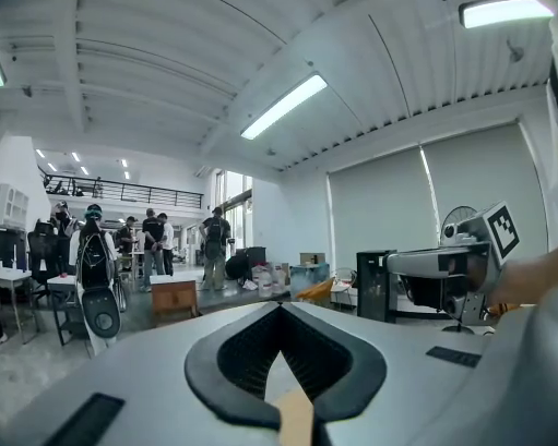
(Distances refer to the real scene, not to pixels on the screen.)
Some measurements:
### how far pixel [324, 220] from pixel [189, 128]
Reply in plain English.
My estimate is 2.8 metres.

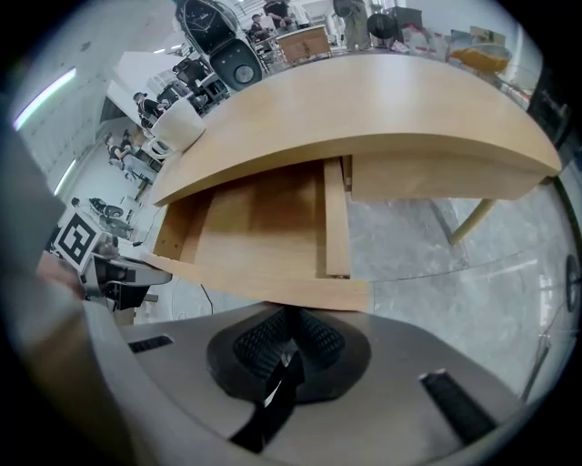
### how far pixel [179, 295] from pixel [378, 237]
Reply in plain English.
My estimate is 1.2 metres.

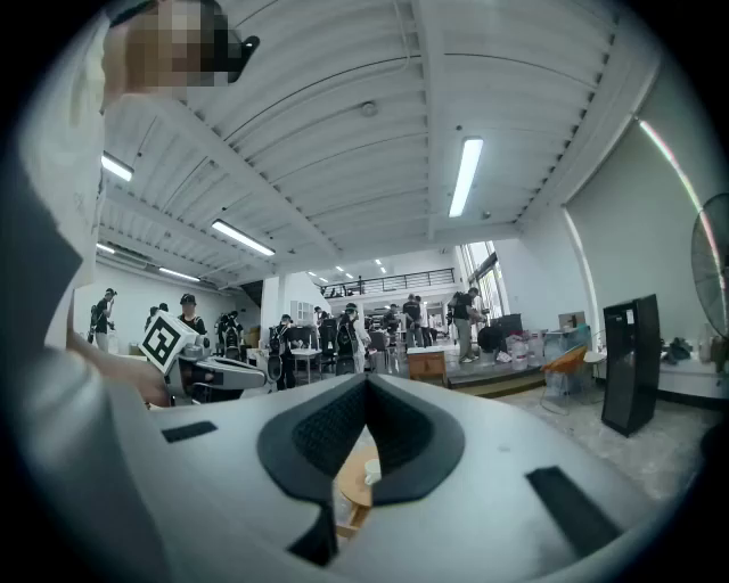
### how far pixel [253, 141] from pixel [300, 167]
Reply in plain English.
My estimate is 0.6 metres.

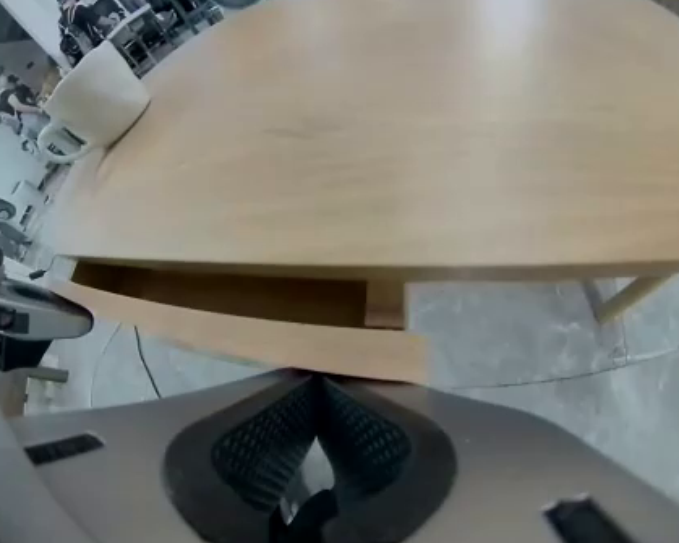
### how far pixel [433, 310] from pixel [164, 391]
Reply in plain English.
My estimate is 0.8 metres.

